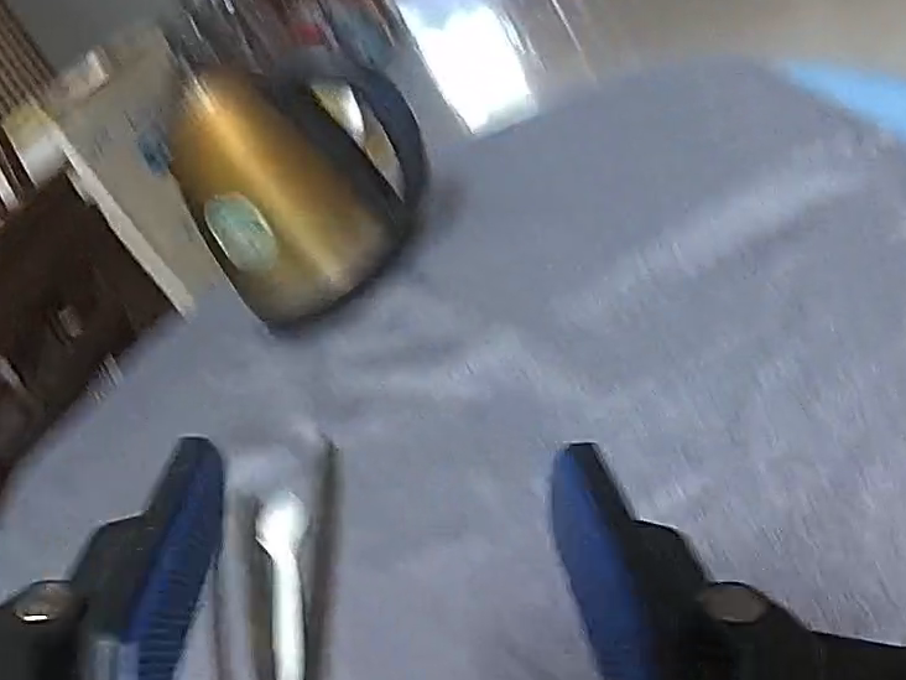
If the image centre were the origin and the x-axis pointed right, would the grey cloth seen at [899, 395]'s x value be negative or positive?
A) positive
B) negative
A)
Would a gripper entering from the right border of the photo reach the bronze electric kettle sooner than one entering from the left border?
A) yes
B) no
B)
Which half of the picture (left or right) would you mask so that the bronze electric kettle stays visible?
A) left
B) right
B)
